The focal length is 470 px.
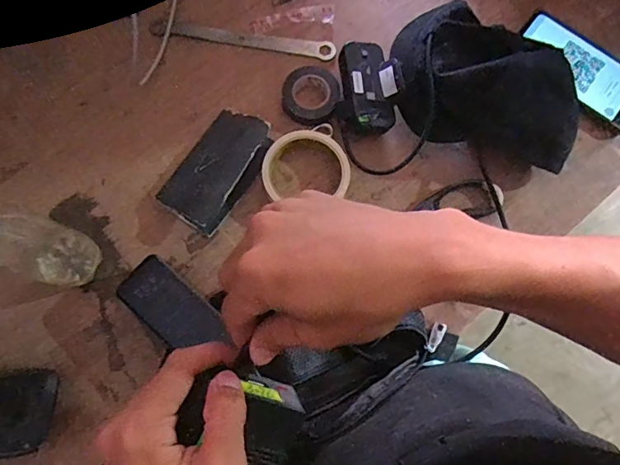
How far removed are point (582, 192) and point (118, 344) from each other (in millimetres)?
537

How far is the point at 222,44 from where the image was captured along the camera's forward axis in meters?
0.559

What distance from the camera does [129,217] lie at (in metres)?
0.512

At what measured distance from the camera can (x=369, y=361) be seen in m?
0.479

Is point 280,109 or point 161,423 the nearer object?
point 161,423

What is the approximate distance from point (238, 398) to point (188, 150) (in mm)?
339

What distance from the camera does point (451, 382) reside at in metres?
0.399

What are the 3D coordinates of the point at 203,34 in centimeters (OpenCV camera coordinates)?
(-12.6, -23.5, 55.7)

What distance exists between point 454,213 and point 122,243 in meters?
0.377

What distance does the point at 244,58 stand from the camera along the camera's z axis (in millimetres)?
558

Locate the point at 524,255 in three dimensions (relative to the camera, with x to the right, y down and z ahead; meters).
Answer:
(0.108, 0.011, 0.237)

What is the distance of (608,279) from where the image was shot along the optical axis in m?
0.238

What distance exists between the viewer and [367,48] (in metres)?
0.532

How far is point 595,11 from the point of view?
23.35 inches

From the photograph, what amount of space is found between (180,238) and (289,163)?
0.146 metres

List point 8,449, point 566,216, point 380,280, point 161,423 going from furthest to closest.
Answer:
point 566,216 > point 8,449 > point 161,423 > point 380,280

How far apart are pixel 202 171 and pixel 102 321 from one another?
0.617 ft

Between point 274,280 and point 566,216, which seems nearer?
point 274,280

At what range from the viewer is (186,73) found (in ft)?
1.818

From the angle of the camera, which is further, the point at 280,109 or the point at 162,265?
the point at 280,109

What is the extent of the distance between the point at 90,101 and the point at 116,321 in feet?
0.849

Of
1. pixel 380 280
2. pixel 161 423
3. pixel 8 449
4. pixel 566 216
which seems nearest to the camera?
pixel 380 280

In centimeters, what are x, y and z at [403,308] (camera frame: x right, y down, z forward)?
(4.6, 3.8, 23.2)
